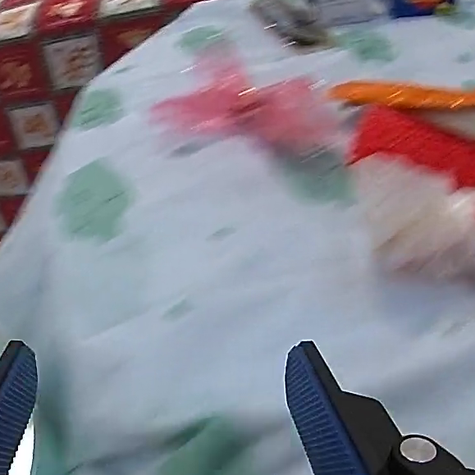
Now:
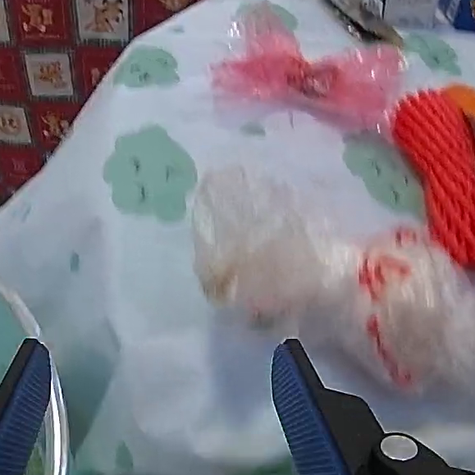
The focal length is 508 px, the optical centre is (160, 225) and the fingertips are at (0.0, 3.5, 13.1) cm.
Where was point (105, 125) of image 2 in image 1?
[61, 166]
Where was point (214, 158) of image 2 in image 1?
[154, 180]
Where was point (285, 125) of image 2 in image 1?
[216, 142]
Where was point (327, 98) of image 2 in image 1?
[253, 109]
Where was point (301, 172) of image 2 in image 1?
[228, 181]
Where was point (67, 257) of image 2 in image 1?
[39, 282]
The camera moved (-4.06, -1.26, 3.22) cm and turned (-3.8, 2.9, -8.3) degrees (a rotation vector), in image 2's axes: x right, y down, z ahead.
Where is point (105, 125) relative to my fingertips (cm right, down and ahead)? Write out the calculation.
Match in image 1: (61, 166)
Lens distortion: small
Without the rotation = (61, 166) rotated by (3.8, -2.9, 8.3) degrees = (45, 115)
Parallax in x = 45 - 105 = -60 px
Pixels from centre = 45 - 160 = -115 px
Depth = (focal length * move right - pixels from centre * move ahead) / parallax = (508 * (-4.06) - (-115) * 3.22) / (-60) = (-2062.48 - (-370.3)) / (-60) = -1692.18 / (-60) = 28.2 cm
Right of the camera = (x - centre x) * depth / focal length = (105 - 160) * 28.2 / 508 = -3.1 cm
Down from the camera = (y - centre y) * depth / focal length = (125 - 225) * 28.2 / 508 = -5.6 cm
From the fingertips = (right, down, depth) - fingertips = (-3.1, -5.6, 28.2) - (0.0, 3.5, 13.1) = (-3.1, -9.1, 15.1) cm
Would closing now pinch that exact spot? no
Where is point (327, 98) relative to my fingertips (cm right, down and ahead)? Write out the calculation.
Match in image 1: (253, 109)
Lens distortion: too large to triangulate
Estimated depth ≈ 27.0 cm
Right of the camera ≈ 9.5 cm
Down from the camera ≈ -7.2 cm
From the fingertips = (right, down, depth) - fingertips = (9.5, -7.2, 27.0) - (0.0, 3.5, 13.1) = (9.5, -10.7, 13.9) cm
Would closing now pinch that exact spot? no
